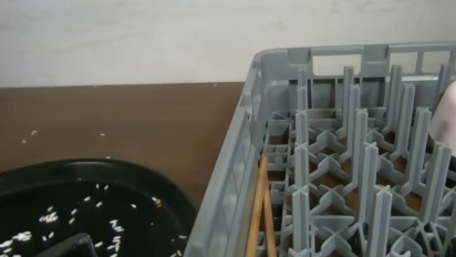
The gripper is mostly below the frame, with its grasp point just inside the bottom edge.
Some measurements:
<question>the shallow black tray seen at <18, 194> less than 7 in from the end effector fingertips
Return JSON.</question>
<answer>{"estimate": false}</answer>
